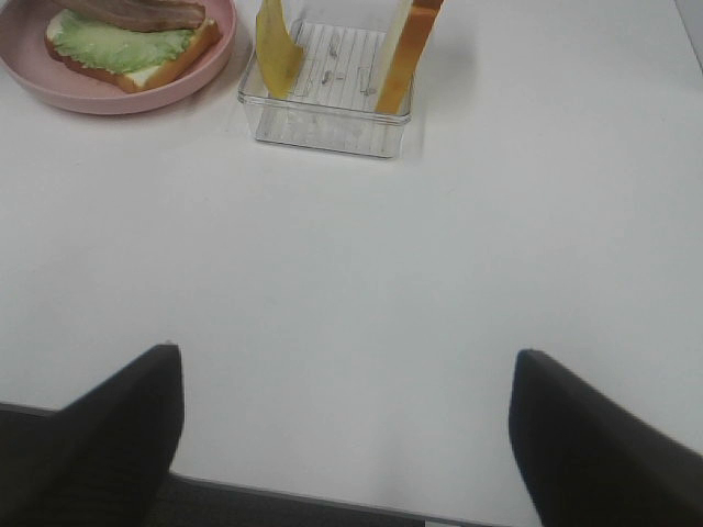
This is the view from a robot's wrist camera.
To put a marker next to the cheese at (279, 57) on the side nearest the bread at (149, 77), should it go on the right or left of the cheese at (279, 57) in the photo?
Left.
If someone named the wrong side of the cheese at (279, 57) for the bread at (149, 77) from the camera's view, which side would a correction say: right or left?
Left.
